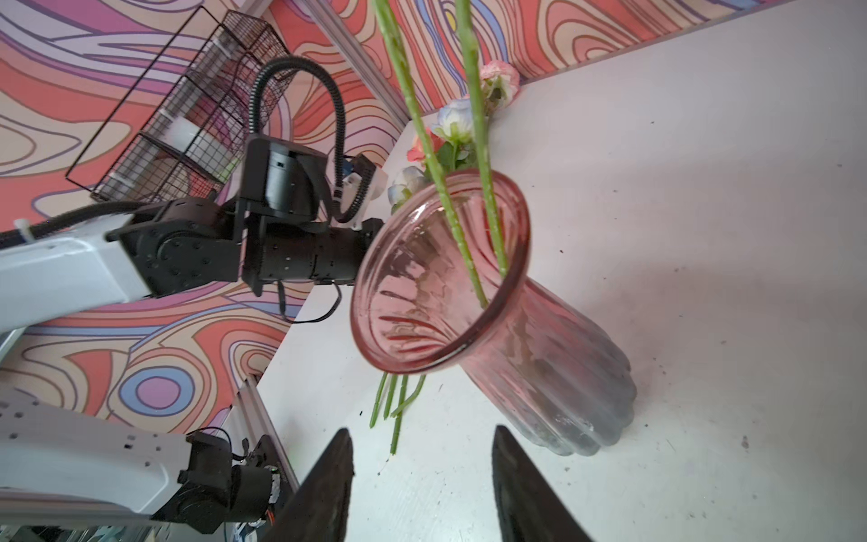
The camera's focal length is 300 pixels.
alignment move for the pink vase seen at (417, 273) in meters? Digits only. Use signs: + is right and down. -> 0.003, -0.006
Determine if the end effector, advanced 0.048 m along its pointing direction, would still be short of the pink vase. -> yes
